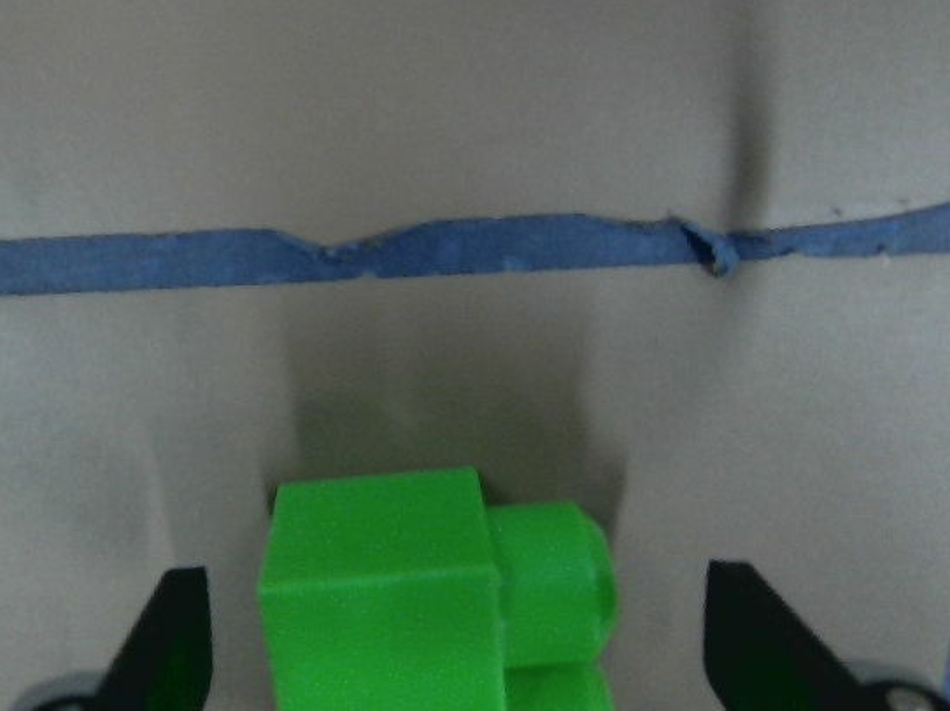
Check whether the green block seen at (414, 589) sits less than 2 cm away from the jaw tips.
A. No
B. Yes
A

